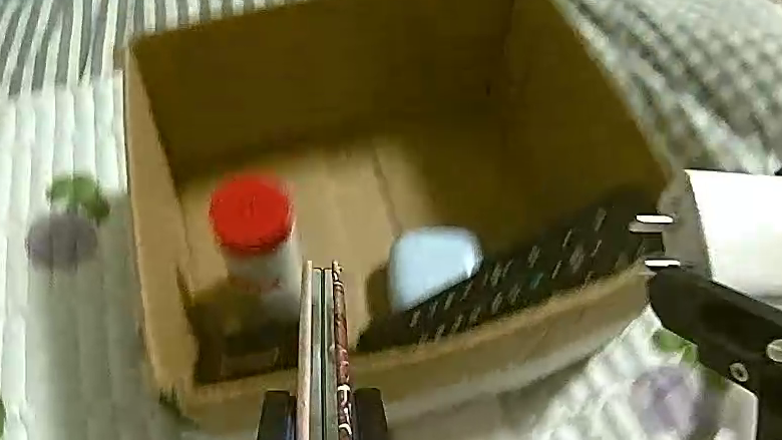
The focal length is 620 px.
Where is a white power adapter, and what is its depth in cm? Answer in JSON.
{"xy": [756, 239], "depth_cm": 13.4}
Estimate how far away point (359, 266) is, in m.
0.33
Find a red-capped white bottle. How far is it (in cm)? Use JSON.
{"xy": [253, 234], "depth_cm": 25.7}
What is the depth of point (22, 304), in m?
0.31
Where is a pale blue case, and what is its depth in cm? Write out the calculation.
Position in the image: (435, 261)
Opposite edges: (387, 280), (475, 236)
Span in the image = √((475 − 387)² + (280 − 236)²) = 98 px
True span ≈ 5.1 cm
Depth = focal length × true span / span in the image = 620 × 5.1 / 98 = 32.3 cm
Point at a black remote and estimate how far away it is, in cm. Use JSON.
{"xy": [542, 256], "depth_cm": 25.6}
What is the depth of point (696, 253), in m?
0.14
